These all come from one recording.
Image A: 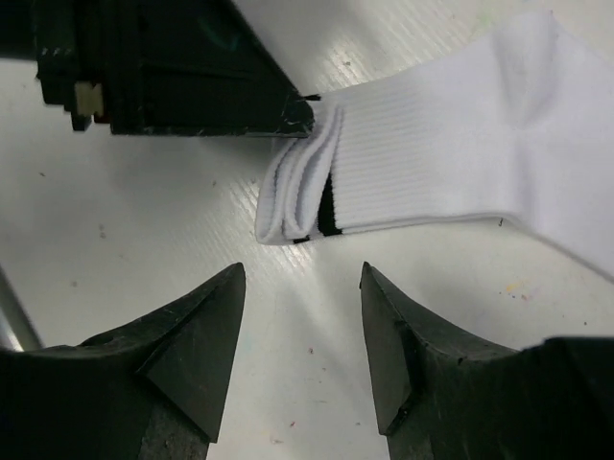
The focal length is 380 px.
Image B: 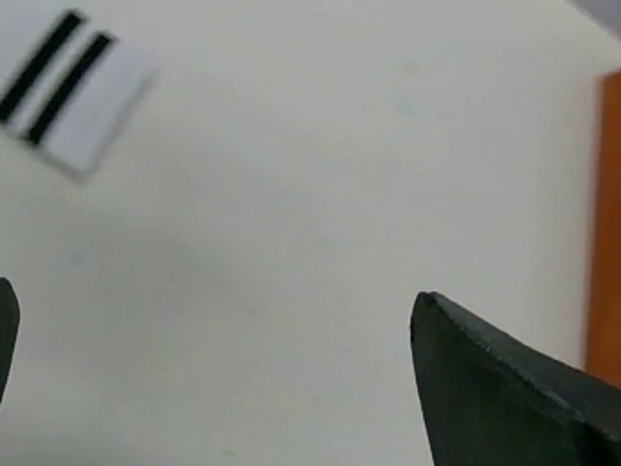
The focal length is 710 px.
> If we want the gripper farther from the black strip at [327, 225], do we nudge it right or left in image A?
left
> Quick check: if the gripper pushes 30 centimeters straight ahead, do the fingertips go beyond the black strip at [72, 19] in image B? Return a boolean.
true
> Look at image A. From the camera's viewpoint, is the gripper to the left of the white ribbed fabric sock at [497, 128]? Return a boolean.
true
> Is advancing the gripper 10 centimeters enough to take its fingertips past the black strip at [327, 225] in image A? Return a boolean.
true
